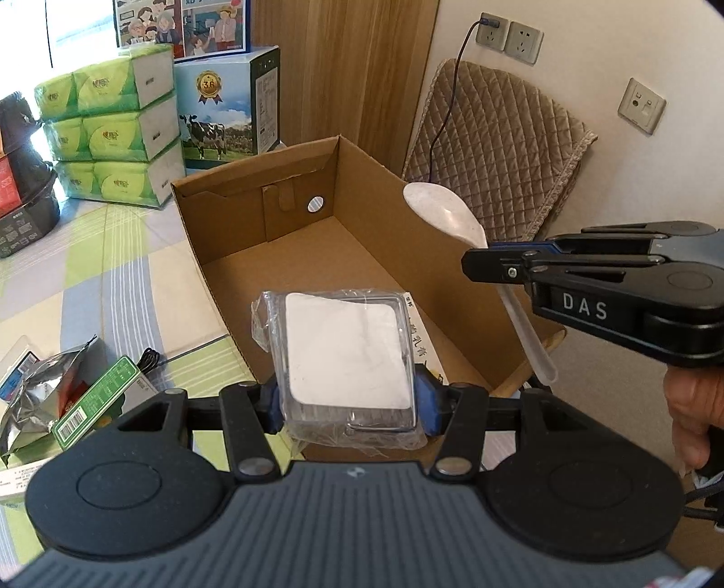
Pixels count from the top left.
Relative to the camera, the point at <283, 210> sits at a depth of 409mm.
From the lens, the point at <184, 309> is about 357mm away.
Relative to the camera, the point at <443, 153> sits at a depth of 778mm.
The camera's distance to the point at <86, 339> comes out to 307mm.
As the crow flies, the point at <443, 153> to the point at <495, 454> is 711mm.
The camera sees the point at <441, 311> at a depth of 359mm.
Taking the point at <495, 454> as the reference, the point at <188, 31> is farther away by 73mm.
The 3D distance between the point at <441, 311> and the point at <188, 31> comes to 545mm.
